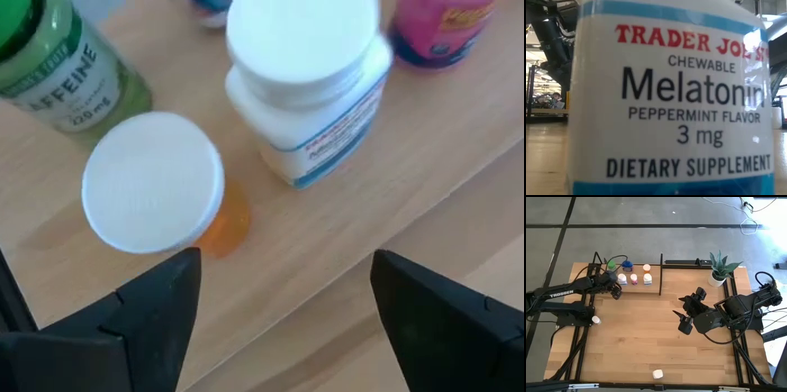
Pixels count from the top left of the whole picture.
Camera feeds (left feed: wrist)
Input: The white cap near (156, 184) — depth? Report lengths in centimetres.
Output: 10.4cm
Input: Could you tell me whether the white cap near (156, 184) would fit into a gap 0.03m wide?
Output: no
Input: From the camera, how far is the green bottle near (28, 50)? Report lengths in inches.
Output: 4.5in
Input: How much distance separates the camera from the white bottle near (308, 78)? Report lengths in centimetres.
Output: 8.8cm
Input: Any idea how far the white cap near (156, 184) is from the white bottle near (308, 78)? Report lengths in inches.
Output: 2.0in
